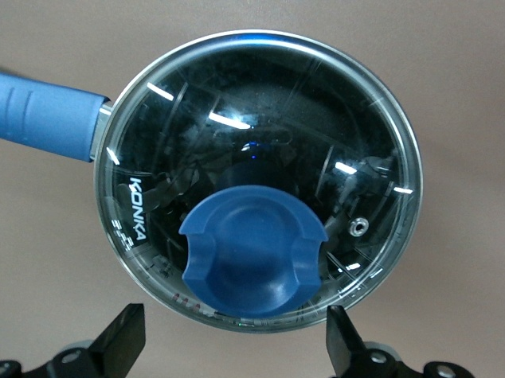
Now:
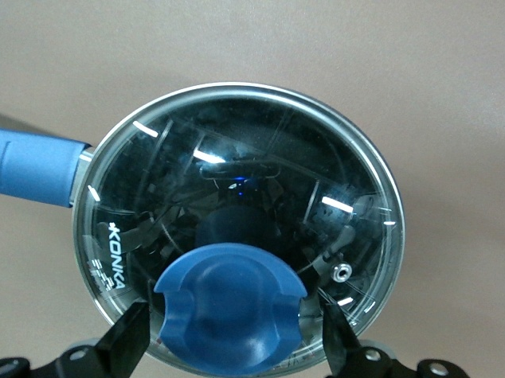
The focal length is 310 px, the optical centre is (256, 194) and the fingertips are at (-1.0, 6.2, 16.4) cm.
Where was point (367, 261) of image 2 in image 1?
[381, 219]
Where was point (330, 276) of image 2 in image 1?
[345, 233]
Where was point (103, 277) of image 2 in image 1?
[123, 237]
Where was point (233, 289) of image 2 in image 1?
[254, 235]
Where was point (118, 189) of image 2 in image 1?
[136, 150]
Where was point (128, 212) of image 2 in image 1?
[146, 174]
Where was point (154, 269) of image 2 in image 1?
[172, 228]
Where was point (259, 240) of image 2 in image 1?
[280, 187]
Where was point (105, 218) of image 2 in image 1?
[124, 180]
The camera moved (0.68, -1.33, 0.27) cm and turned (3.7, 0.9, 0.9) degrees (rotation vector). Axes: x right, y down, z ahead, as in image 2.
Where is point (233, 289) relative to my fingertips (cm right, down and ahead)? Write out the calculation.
Same point in image 1: (254, 235)
Lens distortion: small
Without the rotation = (254, 235) rotated by (-3.7, -0.9, -0.9) degrees = (250, 256)
Shift in y = 256 − 289 = -33 px
Pixels from centre = 256 − 194 = 62 px
Depth = (focal length × move down − pixels from centre × move ahead) / shift = (310 × (-1.33) − 62 × 0.27) / (-33) = (-412.3 − 16.74) / (-33) = -429.04 / (-33) = 13.0 cm
Right of the camera = (x − centre x) × depth / focal length = (233 − 256) × 13.0 / 310 = -1.0 cm
Down from the camera = (y − centre y) × depth / focal length = (289 − 194) × 13.0 / 310 = 4.0 cm
Offset = (right, down, depth) − fingertips = (-1.0, 4.0, 13.0) − (-1.0, 6.2, 16.4) = (0.0, -2.2, -3.4) cm
Is that point where the fingertips would close? no
